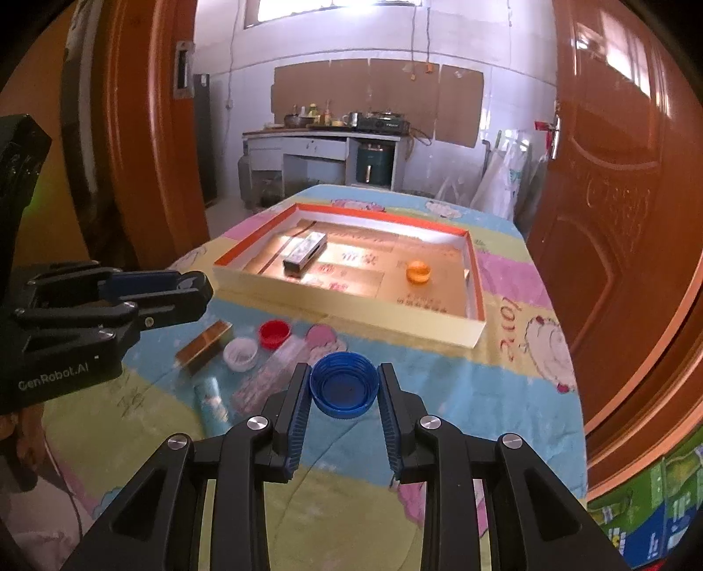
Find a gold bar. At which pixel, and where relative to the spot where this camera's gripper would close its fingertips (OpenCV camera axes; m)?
(204, 345), offset (-0.127, 0.003, 0.084)

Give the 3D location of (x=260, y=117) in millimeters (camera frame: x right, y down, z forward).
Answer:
(-817, -1742, 2061)

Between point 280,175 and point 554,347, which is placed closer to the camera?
point 554,347

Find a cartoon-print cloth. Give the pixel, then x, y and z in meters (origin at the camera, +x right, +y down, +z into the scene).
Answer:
[505, 395], at (0.138, 0.082, 0.196)

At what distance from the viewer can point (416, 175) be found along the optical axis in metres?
1.890

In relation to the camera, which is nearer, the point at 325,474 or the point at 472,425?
the point at 325,474

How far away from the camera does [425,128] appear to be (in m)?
1.701

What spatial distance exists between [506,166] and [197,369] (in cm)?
151.0

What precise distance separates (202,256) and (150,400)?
9.35 inches

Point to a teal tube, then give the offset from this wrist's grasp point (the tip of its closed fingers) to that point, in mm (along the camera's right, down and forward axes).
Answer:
(211, 401), offset (-103, 39, 48)

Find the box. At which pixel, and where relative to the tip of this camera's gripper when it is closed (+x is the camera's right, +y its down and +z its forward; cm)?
[351,303], offset (0.4, -3.4, 12.4)

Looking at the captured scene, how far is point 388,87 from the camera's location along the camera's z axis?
1601 millimetres

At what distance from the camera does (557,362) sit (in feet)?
0.730

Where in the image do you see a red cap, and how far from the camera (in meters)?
(274, 333), 0.244 meters

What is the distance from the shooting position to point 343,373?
0.393ft

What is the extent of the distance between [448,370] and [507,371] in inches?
2.43

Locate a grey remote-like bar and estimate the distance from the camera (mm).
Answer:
[305,253], 337 mm

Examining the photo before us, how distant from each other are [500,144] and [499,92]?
43.9 cm

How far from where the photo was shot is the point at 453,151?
1720mm

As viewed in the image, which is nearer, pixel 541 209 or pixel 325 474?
pixel 325 474

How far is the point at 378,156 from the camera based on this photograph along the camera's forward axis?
1.623 m

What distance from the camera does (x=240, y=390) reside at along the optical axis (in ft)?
0.589

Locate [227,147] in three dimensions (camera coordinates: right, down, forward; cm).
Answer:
(-125.5, -162.3, 233.6)
